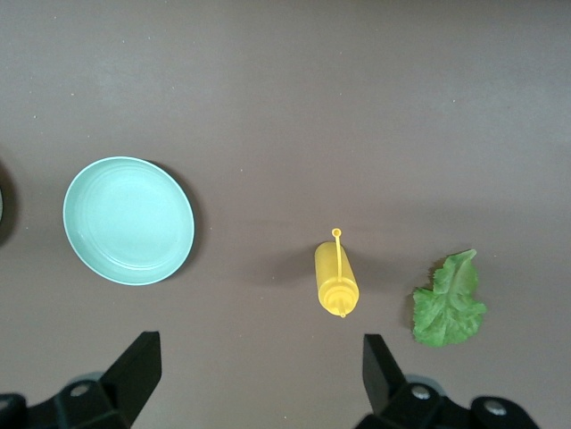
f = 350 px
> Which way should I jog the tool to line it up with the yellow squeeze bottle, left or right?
right
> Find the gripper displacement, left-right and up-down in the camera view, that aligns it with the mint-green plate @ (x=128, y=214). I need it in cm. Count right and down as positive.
(-23.2, -2.0)
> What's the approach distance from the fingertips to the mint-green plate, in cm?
37.3
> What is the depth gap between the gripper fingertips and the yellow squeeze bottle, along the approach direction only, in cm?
22.1
